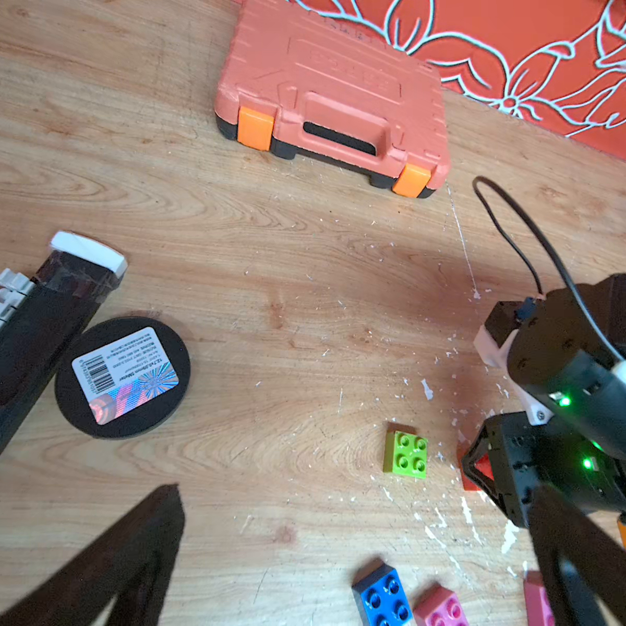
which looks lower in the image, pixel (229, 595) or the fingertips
pixel (229, 595)
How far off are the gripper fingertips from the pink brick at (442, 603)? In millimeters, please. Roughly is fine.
241 millimeters
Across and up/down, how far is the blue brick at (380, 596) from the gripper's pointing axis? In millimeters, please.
20 millimeters to the right and 197 millimeters down
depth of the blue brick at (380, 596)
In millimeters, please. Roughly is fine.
248 millimeters
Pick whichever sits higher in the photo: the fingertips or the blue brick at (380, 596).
the fingertips
